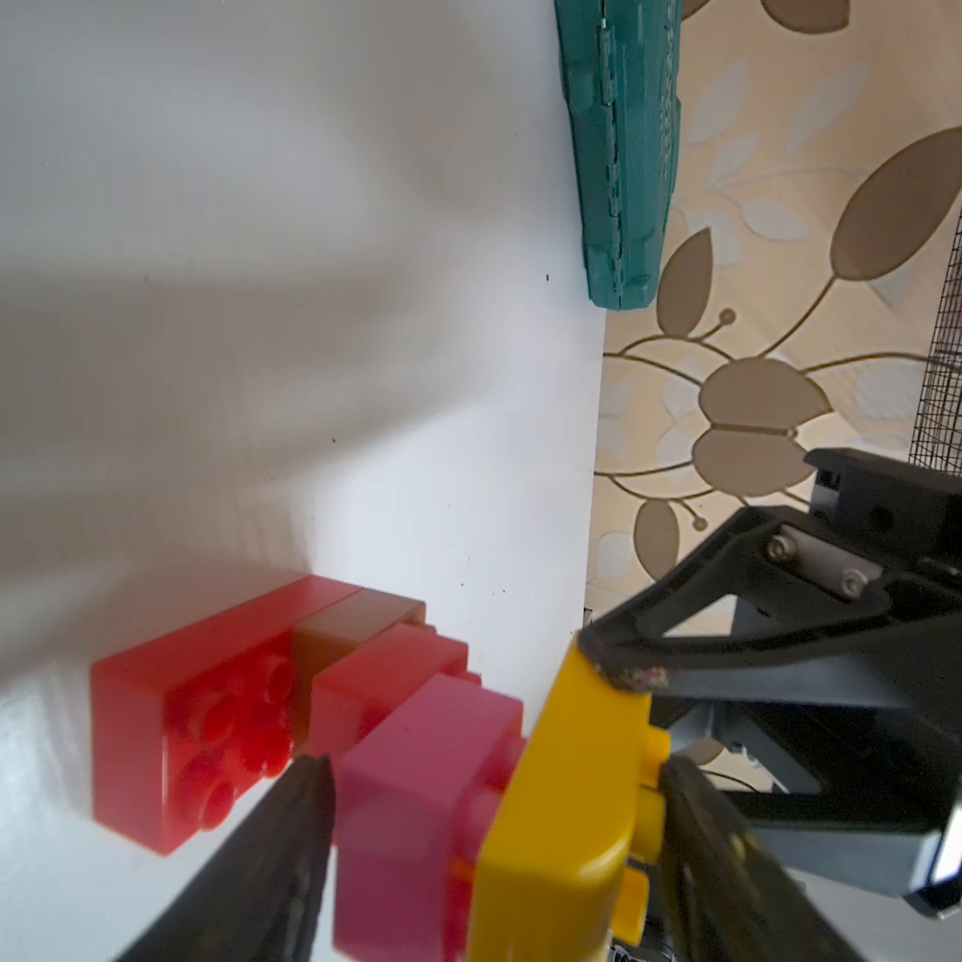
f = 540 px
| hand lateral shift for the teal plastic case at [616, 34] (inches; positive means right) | 3 |
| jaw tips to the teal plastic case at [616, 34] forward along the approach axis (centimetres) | 31 |
